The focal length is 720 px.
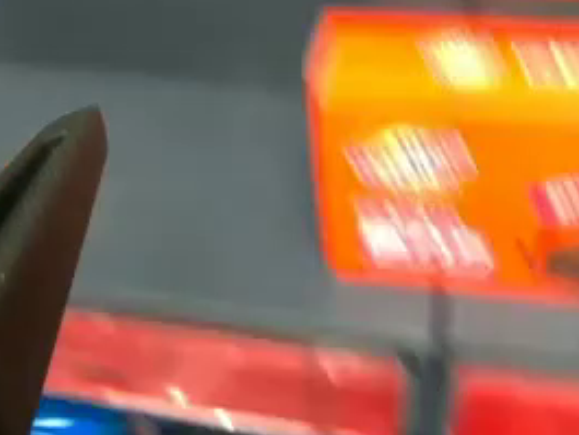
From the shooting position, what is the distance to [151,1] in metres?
0.427

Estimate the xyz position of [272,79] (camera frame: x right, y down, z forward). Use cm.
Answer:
(-0.9, -7.4, 38.0)

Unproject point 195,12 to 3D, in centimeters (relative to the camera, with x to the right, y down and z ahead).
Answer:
(-5.6, -12.2, 41.9)

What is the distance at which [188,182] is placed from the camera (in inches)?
13.41

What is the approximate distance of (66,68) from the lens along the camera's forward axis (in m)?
0.394

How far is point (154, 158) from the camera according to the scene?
35.2 cm

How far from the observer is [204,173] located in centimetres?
34.4

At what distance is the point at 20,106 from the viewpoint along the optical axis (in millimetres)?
380

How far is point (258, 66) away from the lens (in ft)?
1.269

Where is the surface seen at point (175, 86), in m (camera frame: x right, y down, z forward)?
(-0.060, -0.070, 0.380)

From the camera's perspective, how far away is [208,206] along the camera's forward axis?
13.04 inches

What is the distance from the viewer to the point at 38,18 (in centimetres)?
42.3
